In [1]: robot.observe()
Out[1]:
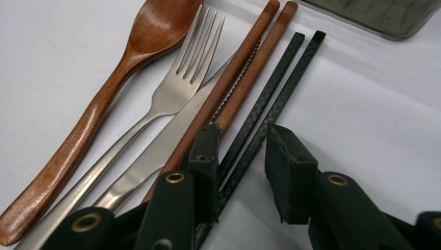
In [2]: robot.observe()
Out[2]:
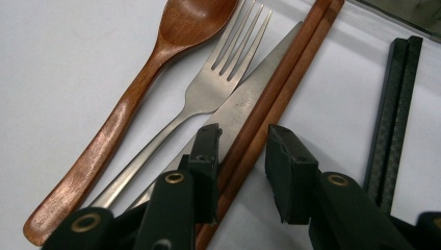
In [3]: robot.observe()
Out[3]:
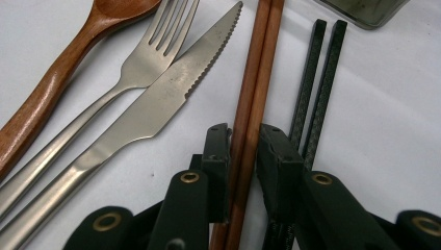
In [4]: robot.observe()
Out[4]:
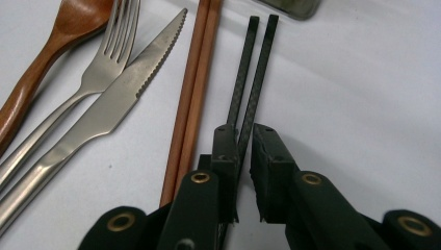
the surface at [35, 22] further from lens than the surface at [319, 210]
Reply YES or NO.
YES
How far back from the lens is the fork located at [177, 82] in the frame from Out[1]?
5.3 in
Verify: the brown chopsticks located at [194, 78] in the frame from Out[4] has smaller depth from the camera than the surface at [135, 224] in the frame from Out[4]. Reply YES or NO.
NO
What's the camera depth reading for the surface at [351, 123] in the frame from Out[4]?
4.9 in
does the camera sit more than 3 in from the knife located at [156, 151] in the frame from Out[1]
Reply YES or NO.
YES
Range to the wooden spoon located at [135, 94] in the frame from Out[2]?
4.7 in
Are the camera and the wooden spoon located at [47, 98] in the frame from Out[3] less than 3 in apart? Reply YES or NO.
NO
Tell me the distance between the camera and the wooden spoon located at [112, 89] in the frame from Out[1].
5.0 in
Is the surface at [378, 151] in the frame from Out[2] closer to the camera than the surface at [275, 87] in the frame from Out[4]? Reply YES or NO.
YES
